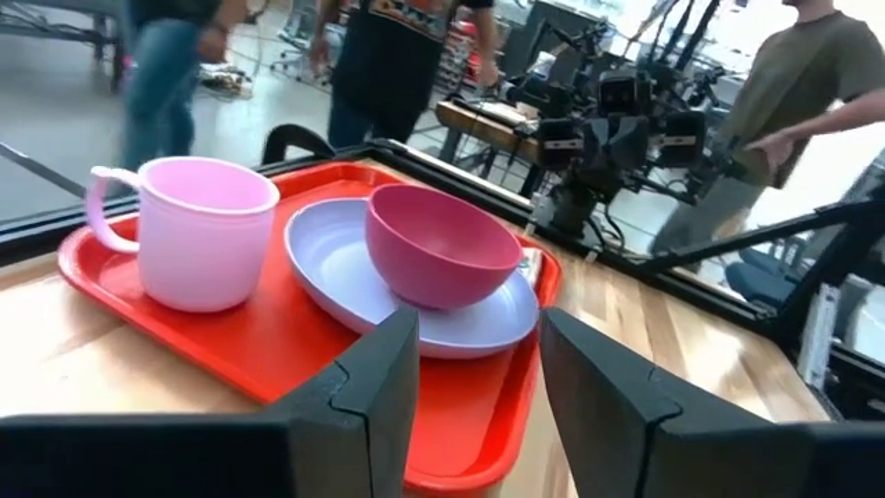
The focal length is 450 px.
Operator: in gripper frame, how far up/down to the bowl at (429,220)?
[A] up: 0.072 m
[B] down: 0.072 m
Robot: B
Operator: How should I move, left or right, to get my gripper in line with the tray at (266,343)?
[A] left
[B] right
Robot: A
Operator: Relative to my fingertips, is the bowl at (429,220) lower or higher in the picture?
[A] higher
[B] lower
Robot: A
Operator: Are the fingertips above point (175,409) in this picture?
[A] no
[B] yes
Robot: B
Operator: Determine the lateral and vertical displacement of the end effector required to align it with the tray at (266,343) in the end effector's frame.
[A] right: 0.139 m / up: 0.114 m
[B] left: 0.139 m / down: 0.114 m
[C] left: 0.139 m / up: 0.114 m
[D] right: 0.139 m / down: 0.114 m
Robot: B
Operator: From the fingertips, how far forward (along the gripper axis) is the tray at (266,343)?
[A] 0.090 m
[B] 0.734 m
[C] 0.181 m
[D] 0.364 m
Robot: C
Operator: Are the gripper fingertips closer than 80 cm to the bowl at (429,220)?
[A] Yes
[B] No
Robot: A
